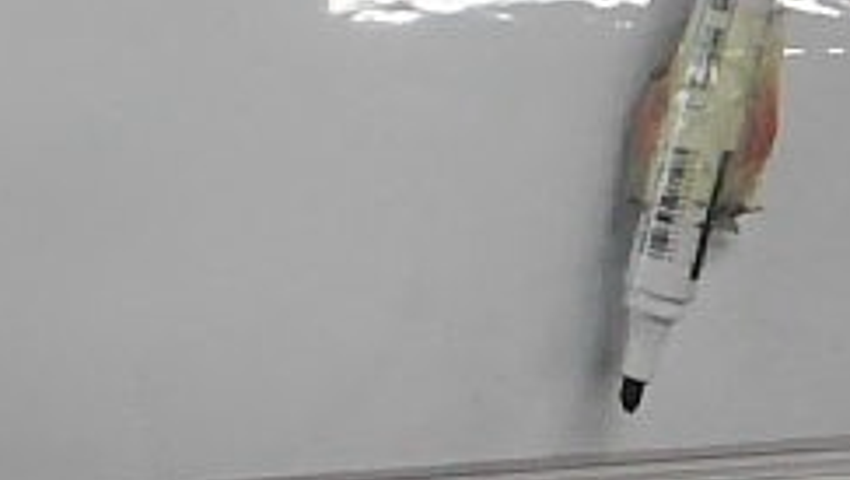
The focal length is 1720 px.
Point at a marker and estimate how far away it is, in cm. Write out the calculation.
Pixel: (704, 134)
Edge pixels: (662, 72), (776, 106)
Size in the image = sqrt((776 - 662)^2 + (106 - 72)^2) = 119 px
Real size: about 2.6 cm
Distance from the camera = focal length * real size / size in the image = 1720 * 2.6 / 119 = 37.6 cm
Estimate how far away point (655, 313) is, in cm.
35.8
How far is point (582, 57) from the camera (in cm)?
37.8
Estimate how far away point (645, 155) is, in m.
0.36
